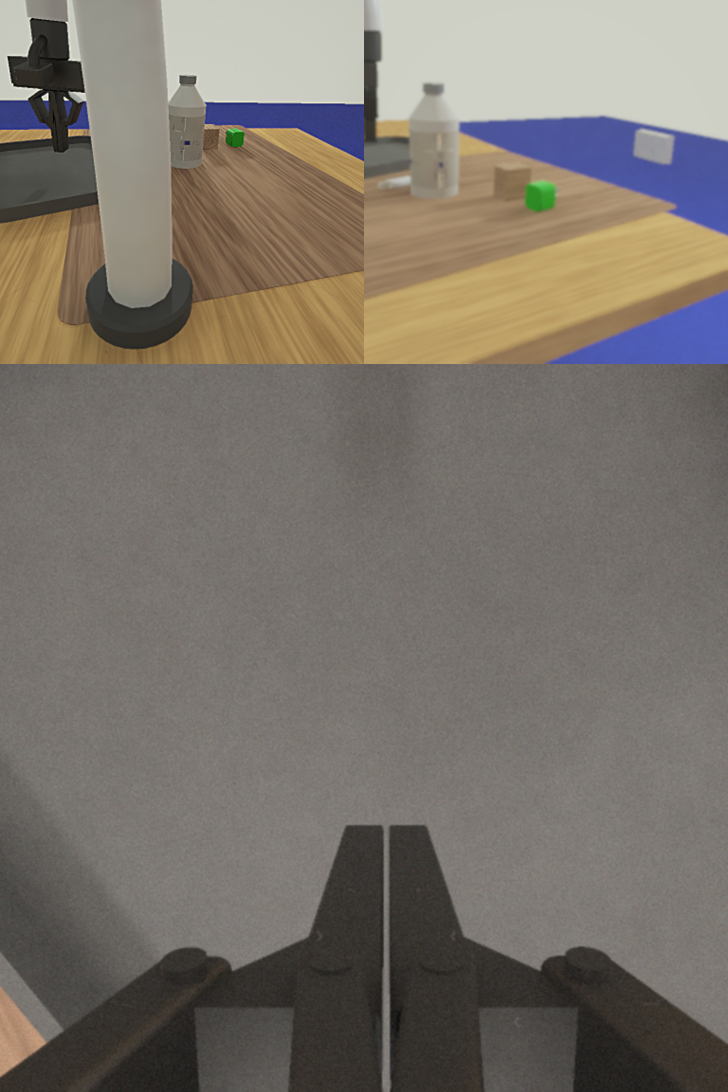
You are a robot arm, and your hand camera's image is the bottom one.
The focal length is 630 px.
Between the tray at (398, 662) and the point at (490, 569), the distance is 0.03 meters.
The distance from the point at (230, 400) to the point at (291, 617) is 0.05 meters.
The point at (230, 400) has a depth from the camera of 0.14 meters.
